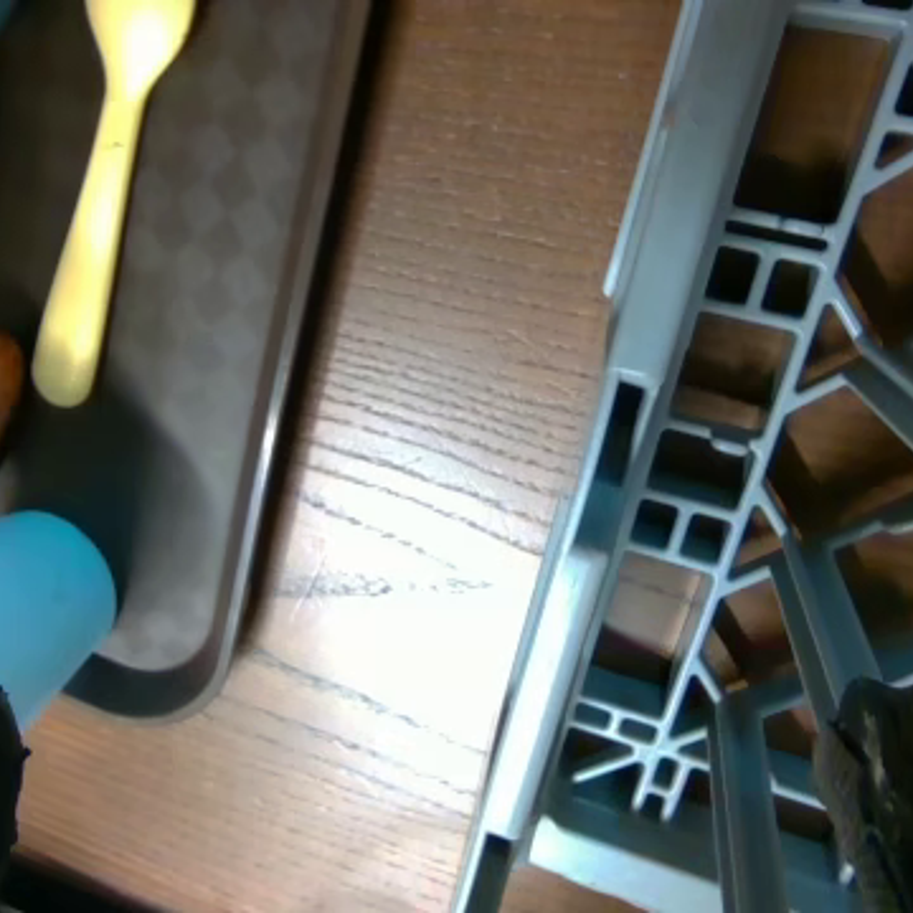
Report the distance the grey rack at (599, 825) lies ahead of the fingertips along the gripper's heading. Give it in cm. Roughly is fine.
10 centimeters
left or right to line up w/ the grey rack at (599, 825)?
right
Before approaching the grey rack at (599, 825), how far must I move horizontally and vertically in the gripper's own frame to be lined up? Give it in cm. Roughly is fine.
right: 6 centimeters and down: 13 centimeters
